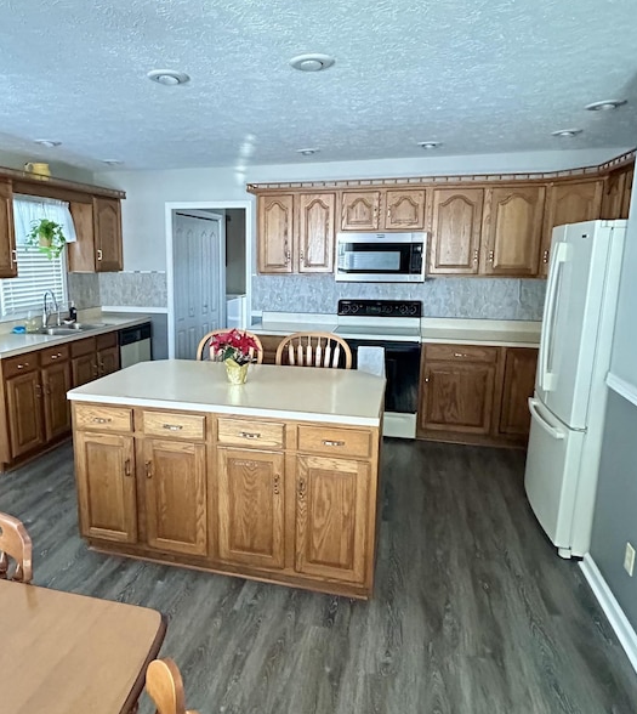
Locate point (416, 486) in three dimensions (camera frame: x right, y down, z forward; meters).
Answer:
(0.69, 0.91, 3.71)

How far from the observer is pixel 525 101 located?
119 inches

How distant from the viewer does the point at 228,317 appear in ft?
23.8

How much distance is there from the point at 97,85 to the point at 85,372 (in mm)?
2569

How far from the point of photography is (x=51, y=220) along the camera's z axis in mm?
4644

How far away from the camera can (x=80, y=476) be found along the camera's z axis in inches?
105

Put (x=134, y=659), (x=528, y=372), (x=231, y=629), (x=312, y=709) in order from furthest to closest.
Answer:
(x=528, y=372)
(x=231, y=629)
(x=312, y=709)
(x=134, y=659)

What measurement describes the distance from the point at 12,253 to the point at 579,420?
414 centimetres

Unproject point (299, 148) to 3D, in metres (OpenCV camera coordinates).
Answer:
(-0.16, -1.70, 4.30)

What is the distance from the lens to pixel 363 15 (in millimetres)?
1960

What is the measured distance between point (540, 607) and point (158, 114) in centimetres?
344

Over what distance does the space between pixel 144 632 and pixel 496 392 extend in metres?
3.80

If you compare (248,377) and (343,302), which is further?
(343,302)

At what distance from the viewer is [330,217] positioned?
4.75 m

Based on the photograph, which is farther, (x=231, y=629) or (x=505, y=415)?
(x=505, y=415)

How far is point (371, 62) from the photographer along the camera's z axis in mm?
2413

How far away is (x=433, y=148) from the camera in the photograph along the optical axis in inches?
170

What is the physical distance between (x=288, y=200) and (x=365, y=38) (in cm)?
271

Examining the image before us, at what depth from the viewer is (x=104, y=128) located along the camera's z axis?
3.57 m

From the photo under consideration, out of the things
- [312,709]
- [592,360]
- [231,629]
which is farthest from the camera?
[592,360]

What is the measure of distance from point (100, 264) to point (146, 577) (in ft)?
11.8

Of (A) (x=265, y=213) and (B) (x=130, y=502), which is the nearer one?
(B) (x=130, y=502)

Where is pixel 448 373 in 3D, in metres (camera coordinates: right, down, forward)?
(1.10, 0.14, 4.48)
